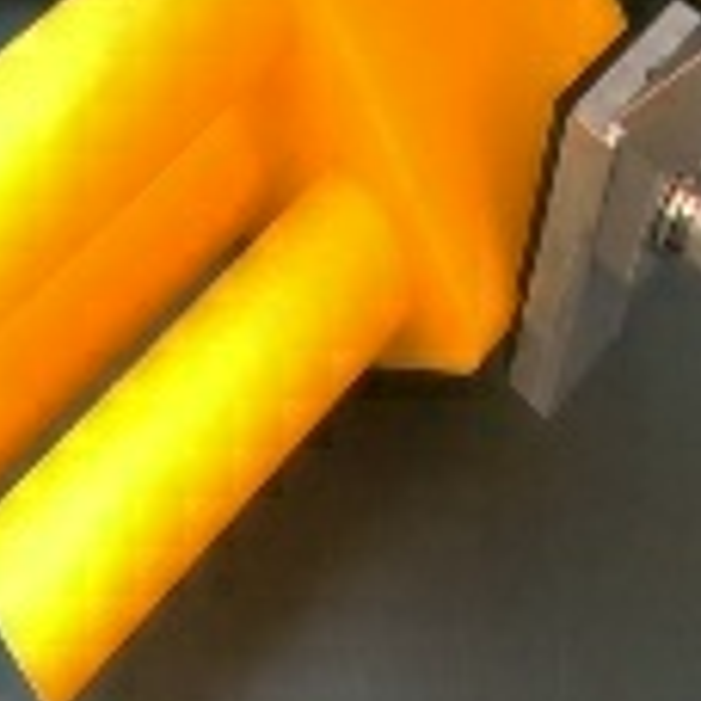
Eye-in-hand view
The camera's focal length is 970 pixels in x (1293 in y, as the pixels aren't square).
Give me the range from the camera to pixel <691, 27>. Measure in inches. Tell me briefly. Measured from the camera, pixel <691, 27> is 4.2in away.
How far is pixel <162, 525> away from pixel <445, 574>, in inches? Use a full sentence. The direct distance between pixel <162, 525> and pixel <445, 574> works out to 2.3in.
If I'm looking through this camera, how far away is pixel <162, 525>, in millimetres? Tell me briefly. Looking through the camera, pixel <162, 525> is about 110mm away.
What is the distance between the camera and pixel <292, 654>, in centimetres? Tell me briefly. Pixel <292, 654> sits 14.8cm from the camera.
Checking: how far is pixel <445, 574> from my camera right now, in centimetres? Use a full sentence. From where the picture was taken, pixel <445, 574> is about 15.3cm away.
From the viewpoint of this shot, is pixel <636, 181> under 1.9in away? No
